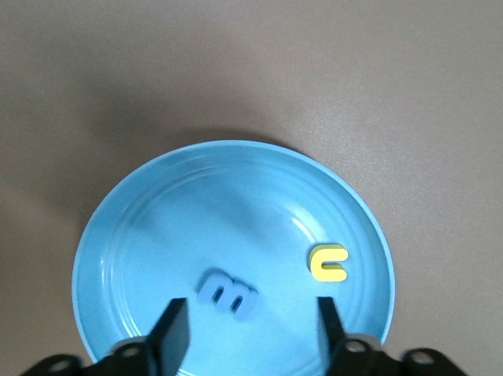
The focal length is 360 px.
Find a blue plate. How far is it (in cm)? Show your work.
Pixel: (238, 212)
Opposite edges: (74, 271), (392, 271)
Apparent size = 392 - 74 = 318 px
Physical size: about 19.1 cm
Depth = focal length * physical size / apparent size = 360 * 19.1 / 318 = 21.6 cm
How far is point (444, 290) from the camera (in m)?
0.248
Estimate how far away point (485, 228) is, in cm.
24.1
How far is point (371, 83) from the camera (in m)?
0.222
